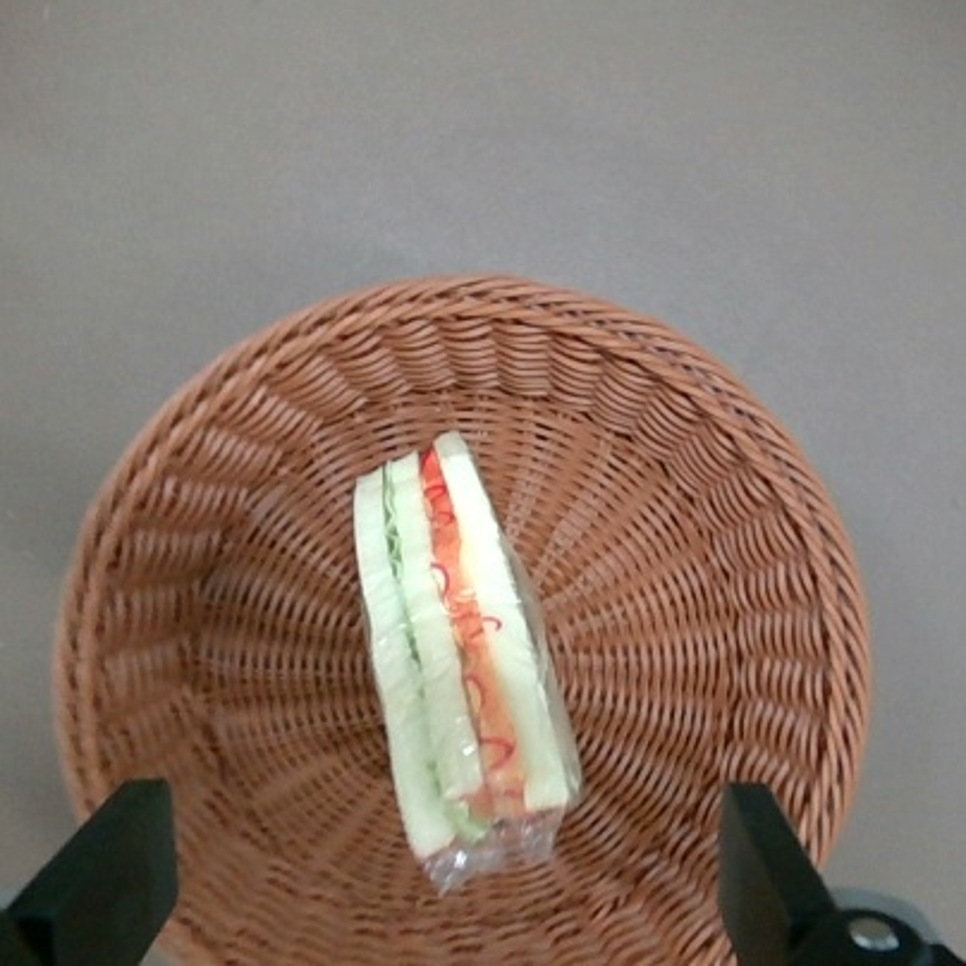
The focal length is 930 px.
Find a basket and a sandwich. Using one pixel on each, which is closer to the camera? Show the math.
Basket: pixel (708, 536), depth: about 37.7 cm
Sandwich: pixel (460, 644), depth: about 28.5 cm
Compare the depths: 28.5 < 37.7
Closer: sandwich
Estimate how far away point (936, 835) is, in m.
0.401
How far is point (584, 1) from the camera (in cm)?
37.5
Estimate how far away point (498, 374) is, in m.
0.360
